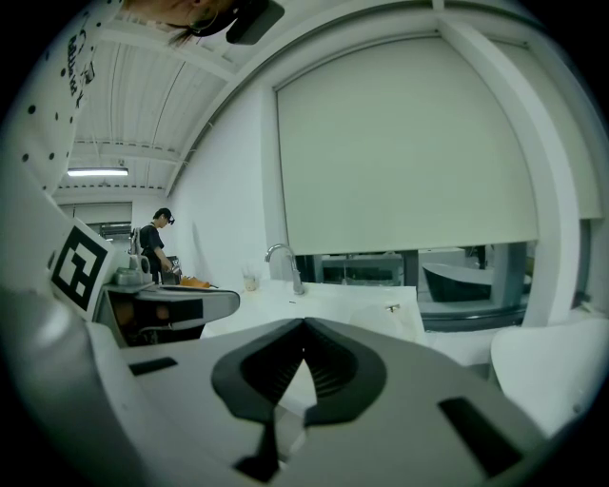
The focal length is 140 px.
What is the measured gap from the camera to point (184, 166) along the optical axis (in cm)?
196.0

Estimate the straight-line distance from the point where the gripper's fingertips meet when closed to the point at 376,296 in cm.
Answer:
52.4

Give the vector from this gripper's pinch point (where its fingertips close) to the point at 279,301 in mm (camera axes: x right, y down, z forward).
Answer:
(-127, 234, 570)

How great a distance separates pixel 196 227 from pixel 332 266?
1.71 m

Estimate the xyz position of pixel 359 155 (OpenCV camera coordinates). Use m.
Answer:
(0.296, -0.499, 0.702)

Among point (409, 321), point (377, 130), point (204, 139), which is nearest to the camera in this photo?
point (409, 321)

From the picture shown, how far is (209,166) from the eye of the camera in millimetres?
1295

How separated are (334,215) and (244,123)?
3.702 feet

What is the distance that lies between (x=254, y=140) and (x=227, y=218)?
652mm

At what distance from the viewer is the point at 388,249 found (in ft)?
2.23

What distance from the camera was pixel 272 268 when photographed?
2.972 ft

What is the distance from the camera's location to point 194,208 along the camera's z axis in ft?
5.13

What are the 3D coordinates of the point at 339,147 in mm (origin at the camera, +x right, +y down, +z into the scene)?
(198, -581, 756)

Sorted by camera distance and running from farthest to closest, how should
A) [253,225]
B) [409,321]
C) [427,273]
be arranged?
[427,273] → [253,225] → [409,321]

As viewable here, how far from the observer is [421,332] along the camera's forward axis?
0.27m

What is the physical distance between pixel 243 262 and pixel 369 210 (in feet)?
3.04

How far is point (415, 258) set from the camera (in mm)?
635

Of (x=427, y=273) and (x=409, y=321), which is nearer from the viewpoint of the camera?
(x=409, y=321)

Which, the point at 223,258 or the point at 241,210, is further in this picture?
the point at 223,258

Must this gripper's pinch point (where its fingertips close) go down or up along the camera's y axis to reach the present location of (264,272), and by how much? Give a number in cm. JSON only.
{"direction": "down", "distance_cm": 13.2}

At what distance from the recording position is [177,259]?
2.28 m

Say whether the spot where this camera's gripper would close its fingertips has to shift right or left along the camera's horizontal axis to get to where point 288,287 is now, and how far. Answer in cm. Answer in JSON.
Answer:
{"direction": "left", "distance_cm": 8.9}

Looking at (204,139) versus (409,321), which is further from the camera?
(204,139)

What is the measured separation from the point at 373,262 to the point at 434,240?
721mm

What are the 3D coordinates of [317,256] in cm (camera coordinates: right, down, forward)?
(10.9, 12.0, 141.4)

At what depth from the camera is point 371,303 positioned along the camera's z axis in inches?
19.38

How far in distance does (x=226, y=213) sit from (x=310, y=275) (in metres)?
0.90
